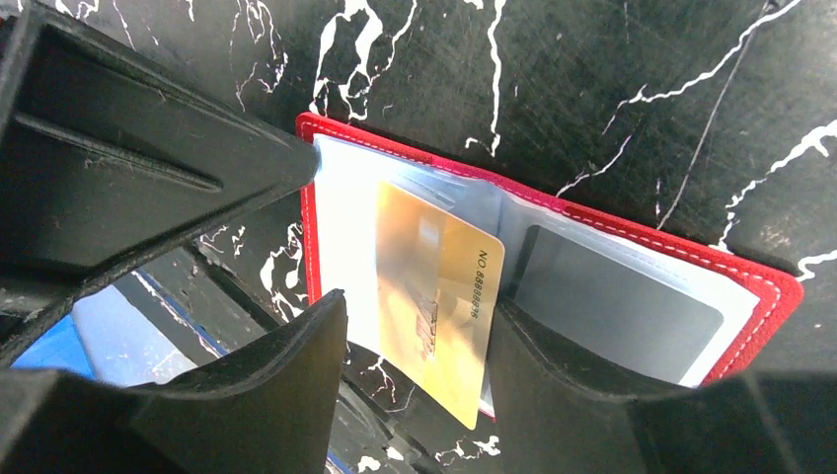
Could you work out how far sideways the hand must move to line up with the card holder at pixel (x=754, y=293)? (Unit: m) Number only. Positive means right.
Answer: +0.088
